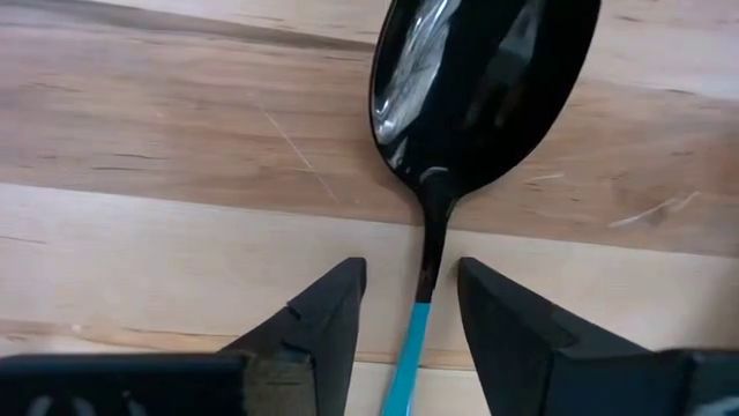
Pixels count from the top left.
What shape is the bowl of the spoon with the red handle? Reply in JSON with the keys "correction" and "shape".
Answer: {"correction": "The spoon's handle is turquoise and black, not red.", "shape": "oval"}
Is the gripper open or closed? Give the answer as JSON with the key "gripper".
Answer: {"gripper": "open"}
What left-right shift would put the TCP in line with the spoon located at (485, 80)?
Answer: right: 1.2 cm
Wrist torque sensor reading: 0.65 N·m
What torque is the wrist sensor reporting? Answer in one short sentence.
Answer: The wrist sensor is reporting a torque of 0.65 N·m.
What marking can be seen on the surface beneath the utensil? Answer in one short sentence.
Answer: The surface has wood grain with a few thin, pale scratches.
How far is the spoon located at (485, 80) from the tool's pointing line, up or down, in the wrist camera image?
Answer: up: 5.3 cm
